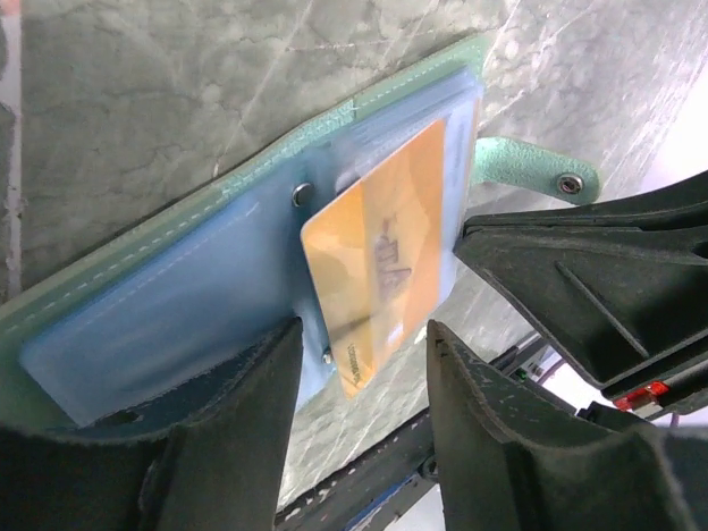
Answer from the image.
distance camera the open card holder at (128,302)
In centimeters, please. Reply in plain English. Relative to the camera, the open card holder at (128,302) sits at a depth of 9.8 cm.
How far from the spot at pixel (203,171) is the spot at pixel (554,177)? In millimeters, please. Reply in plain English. Going straight from the spot at pixel (554,177) to the spot at pixel (203,171) covers 136 mm.
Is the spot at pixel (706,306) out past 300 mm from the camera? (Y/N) N
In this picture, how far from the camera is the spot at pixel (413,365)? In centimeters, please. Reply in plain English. From where the picture was taken, the spot at pixel (413,365) is about 25.6 cm away.
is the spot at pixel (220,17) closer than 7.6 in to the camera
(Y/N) Y
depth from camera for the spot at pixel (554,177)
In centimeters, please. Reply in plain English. Looking through the camera, the spot at pixel (554,177) is about 18.5 cm away.
